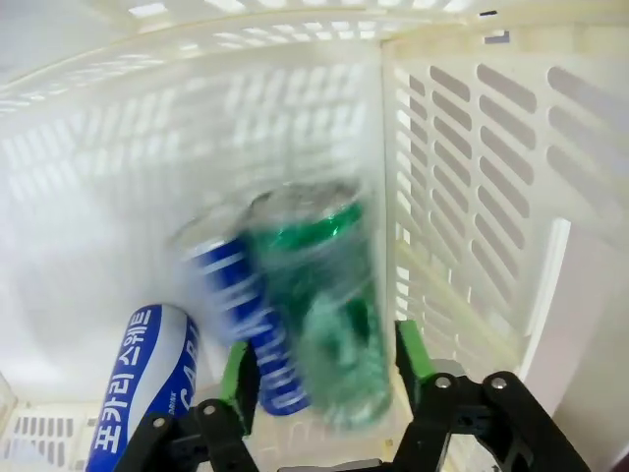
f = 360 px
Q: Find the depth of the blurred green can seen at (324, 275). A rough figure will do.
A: 18 centimeters
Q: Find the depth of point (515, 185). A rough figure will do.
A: 11 centimeters
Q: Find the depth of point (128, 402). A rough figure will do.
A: 16 centimeters
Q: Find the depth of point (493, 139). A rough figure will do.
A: 12 centimeters
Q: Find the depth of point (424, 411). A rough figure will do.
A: 9 centimeters
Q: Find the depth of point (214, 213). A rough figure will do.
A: 20 centimeters
